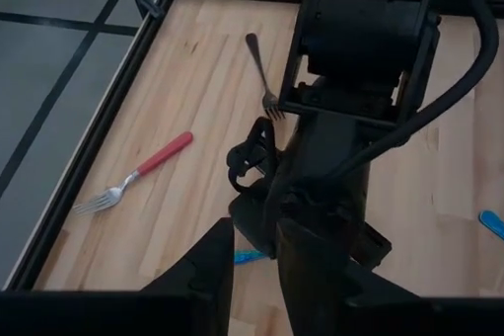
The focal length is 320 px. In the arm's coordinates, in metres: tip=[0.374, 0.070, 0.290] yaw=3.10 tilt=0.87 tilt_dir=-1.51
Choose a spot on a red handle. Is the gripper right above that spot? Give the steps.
Red handle: pixel (183, 139)
Going straight down, the gripper lands at: (275, 324)
Error right in the picture ~ -0.118 m
Error up in the picture ~ 0.250 m
Picture right, in the arm's axes = (cos(yaw), sin(yaw)) = (cos(3.10), sin(3.10)) = (-0.999, 0.042)
Picture up, in the arm's axes = (-sin(yaw), cos(yaw)) = (-0.042, -0.999)
Move = error right * picture right + error up * picture up = -0.118 * (-0.999, 0.042) + 0.250 * (-0.042, -0.999) = (0.107, -0.255) m
New position = tip + move = (0.374, 0.070) + (0.107, -0.255) = (0.481, -0.185) m
Distance to move = sqrt(0.107**2 + (-0.255)**2) = 0.277 m
Lined up (within 0.02 m)? 0.277 >= 0.02, so no
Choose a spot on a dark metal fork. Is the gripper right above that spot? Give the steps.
Dark metal fork: pixel (268, 104)
Going straight down, the gripper lands at: (275, 324)
Error right in the picture ~ 0.010 m, after correcting for the viewing angle (in raw pixels, the point is left of the landing spot)
Error up in the picture ~ 0.304 m
Picture right, in the arm's axes = (cos(yaw), sin(yaw)) = (cos(3.10), sin(3.10)) = (-0.999, 0.042)
Picture up, in the arm's axes = (-sin(yaw), cos(yaw)) = (-0.042, -0.999)
Move = error right * picture right + error up * picture up = 0.010 * (-0.999, 0.042) + 0.304 * (-0.042, -0.999) = (-0.023, -0.303) m
New position = tip + move = (0.374, 0.070) + (-0.023, -0.303) = (0.351, -0.233) m
Distance to move = sqrt((-0.023)**2 + (-0.303)**2) = 0.304 m
Lined up (within 0.02 m)? 0.304 >= 0.02, so no
